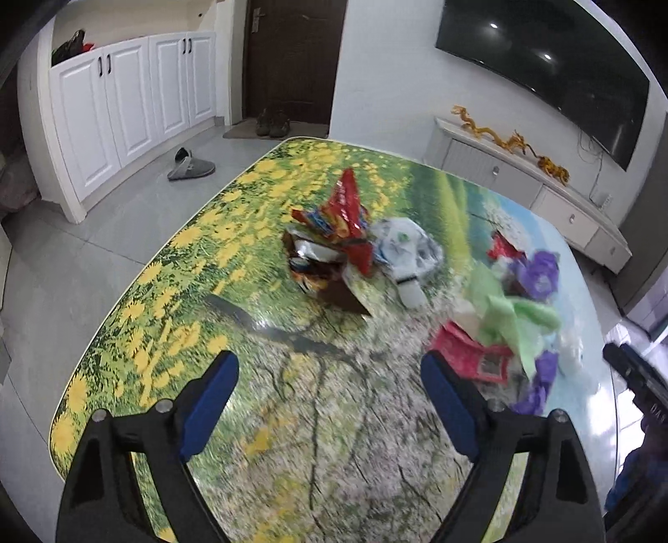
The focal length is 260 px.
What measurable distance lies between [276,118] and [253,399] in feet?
6.53

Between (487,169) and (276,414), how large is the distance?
53.90 inches

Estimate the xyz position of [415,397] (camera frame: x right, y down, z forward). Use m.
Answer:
(0.060, 0.081, 0.160)

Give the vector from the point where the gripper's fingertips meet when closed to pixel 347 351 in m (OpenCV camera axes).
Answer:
(0.013, 0.015, 0.049)

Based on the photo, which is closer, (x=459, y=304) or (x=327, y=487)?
(x=327, y=487)

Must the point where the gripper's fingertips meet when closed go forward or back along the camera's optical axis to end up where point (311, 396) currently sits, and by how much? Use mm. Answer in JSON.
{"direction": "forward", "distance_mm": 25}

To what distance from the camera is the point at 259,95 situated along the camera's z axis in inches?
70.60

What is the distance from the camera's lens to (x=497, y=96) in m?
0.91

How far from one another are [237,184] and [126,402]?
0.937 ft

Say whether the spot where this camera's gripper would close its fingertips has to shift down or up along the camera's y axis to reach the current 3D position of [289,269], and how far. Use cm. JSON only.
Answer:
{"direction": "up", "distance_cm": 4.5}

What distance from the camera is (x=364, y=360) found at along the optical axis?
0.578 feet

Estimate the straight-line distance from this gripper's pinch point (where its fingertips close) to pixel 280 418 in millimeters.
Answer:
61

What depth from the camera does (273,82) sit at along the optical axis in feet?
5.53

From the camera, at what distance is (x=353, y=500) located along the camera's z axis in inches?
4.41

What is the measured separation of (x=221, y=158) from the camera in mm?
1379

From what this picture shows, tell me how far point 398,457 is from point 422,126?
156.0 centimetres

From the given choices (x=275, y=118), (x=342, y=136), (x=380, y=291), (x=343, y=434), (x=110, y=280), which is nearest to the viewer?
(x=343, y=434)

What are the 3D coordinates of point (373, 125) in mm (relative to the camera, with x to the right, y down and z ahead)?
(253, -932, 1312)

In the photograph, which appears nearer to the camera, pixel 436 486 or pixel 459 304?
pixel 436 486

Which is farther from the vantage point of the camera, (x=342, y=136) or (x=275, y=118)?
(x=275, y=118)

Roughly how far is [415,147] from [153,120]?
173.5cm

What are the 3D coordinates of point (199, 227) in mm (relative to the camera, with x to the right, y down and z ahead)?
(-142, -60, 249)

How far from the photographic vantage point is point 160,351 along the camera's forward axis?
157 millimetres

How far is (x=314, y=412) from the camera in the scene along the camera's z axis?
14.8cm

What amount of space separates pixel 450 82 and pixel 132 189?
190.2 cm

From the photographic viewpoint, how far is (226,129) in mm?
1766

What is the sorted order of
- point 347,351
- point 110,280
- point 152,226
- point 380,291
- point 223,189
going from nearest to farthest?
point 347,351
point 380,291
point 223,189
point 110,280
point 152,226
